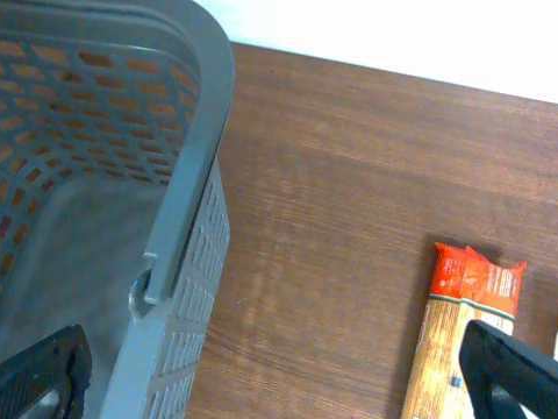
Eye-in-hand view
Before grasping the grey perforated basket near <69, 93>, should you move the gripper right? nope
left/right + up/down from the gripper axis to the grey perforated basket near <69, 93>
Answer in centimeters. left: 17.4 cm, up: 2.2 cm
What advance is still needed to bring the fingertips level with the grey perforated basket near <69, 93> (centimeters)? 25.1 cm
